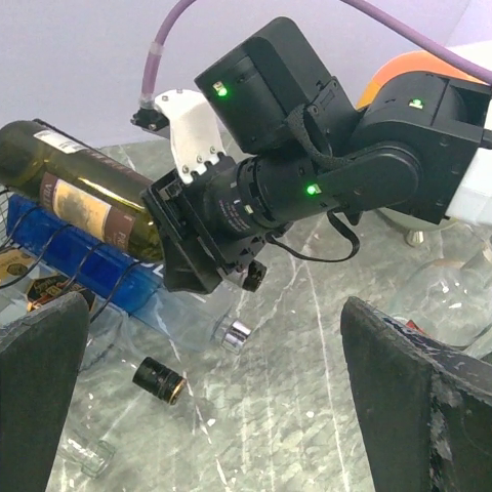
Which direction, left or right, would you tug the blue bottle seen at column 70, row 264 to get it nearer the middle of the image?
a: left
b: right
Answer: b: right
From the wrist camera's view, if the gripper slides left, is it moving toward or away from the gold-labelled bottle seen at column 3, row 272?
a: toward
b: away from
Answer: a: toward
